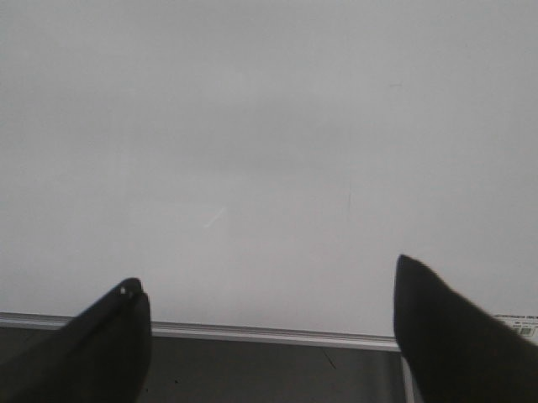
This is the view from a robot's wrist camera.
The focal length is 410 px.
The along-axis distance from the fingertips to the small printed label at (520,324) works out to 23.0 cm.
The in-plane displacement between the gripper axis and the small printed label at (520,324) amounts to 24.4 cm right and 19.1 cm down.
